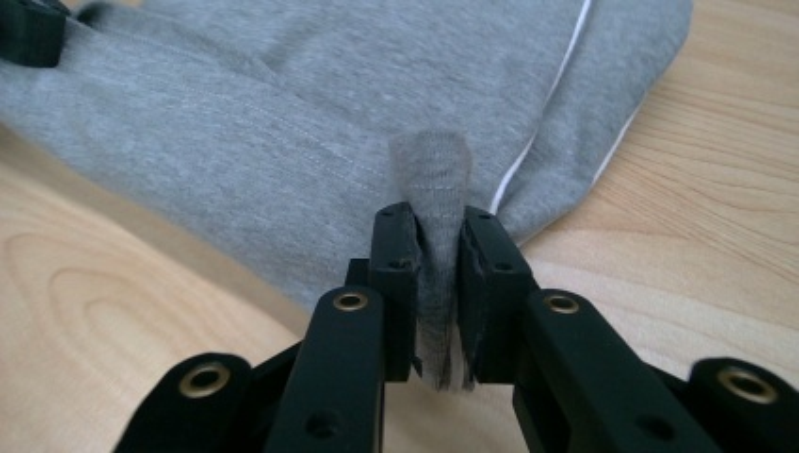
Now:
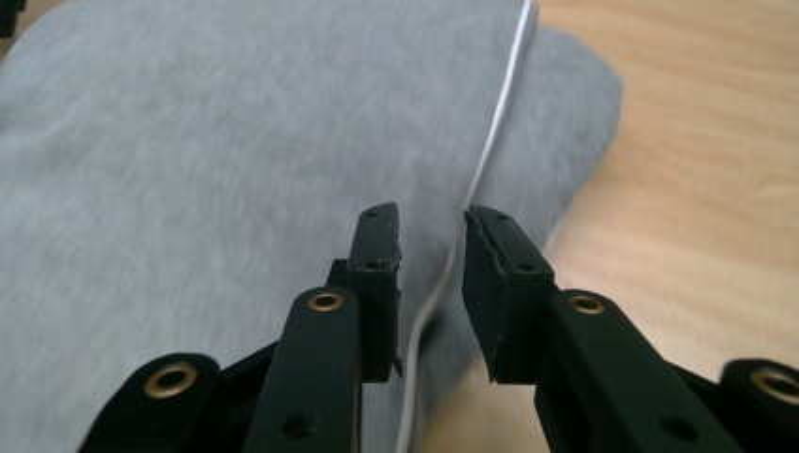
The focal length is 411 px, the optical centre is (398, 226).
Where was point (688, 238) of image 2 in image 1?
[727, 301]
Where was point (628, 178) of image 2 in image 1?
[657, 229]
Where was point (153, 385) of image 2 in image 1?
on the gripper
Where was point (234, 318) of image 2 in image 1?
hidden
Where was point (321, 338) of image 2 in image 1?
on the gripper
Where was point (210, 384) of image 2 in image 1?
on the gripper
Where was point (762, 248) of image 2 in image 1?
out of view
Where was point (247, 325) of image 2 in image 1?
hidden
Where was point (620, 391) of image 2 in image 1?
on the gripper
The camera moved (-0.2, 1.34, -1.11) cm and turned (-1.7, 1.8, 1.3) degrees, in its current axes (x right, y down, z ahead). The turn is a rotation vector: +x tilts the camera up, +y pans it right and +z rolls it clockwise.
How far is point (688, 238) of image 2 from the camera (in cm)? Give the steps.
Same point in image 1: (727, 301)
Lens distortion: small
Without the rotation = (727, 301) rotated by (1.7, -1.8, -1.3) degrees = (706, 280)
Shift in y = 280 − 238 = 42 px
Pixels from centre = 280 − 226 = 54 px
Depth = (focal length × move down − pixels from centre × move ahead) / shift = (411 × 1.34 − 54 × (-1.11)) / 42 = (550.74 − (-59.94)) / 42 = 610.68 / 42 = 14.5 cm
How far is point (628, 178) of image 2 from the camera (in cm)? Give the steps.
Same point in image 1: (657, 229)
Lens distortion: small
Without the rotation = (657, 229) rotated by (1.7, -1.8, -1.3) degrees = (639, 211)
Shift in y = 211 − 178 = 33 px
Pixels from centre = 211 − 226 = -15 px
Depth = (focal length × move down − pixels from centre × move ahead) / shift = (411 × 1.34 − (-15) × (-1.11)) / 33 = (550.74 − 16.65) / 33 = 534.09 / 33 = 16.2 cm
